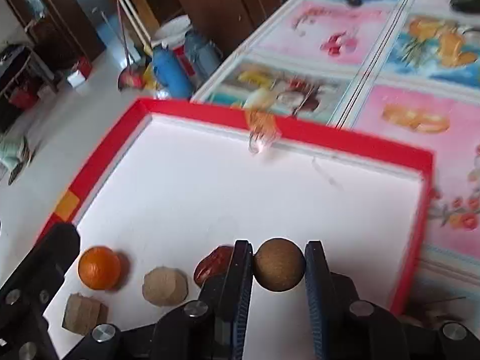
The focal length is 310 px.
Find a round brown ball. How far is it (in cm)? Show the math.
Pixel: (280, 259)
Endpoints: (279, 237), (279, 291)
Apparent span = 291 - 237 = 54 px
True span ≈ 2.1 cm
Depth = focal length × true span / apparent span = 310 × 2.1 / 54 = 12.1 cm
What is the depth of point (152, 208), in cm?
22.6
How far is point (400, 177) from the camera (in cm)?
19.2
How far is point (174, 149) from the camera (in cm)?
25.9
